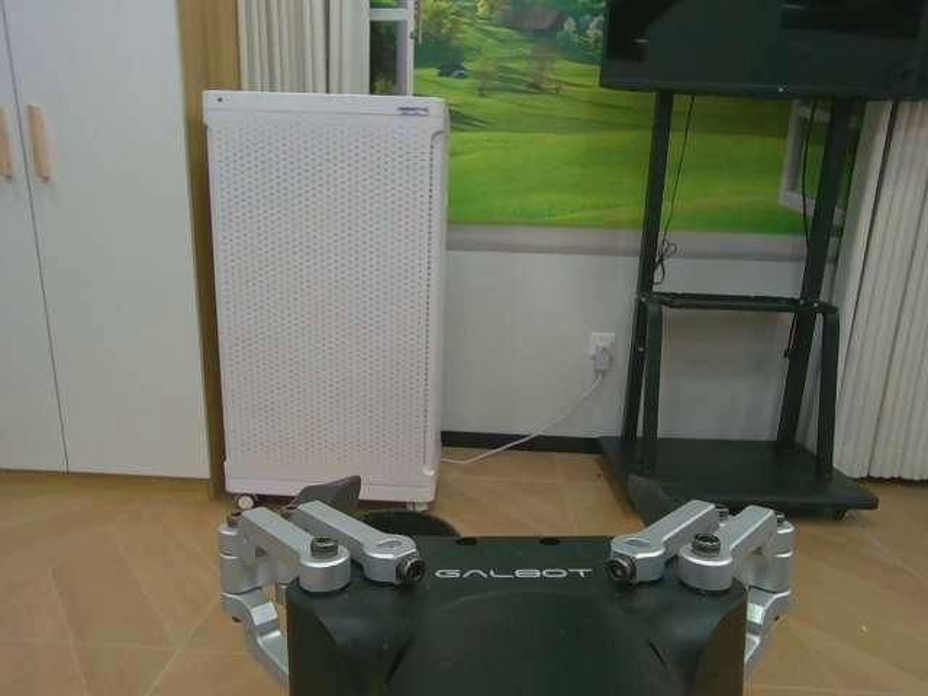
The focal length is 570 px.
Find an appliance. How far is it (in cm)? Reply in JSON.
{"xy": [326, 290], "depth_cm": 139.3}
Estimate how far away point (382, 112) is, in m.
1.291
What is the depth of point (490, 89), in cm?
175.5
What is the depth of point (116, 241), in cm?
140.0
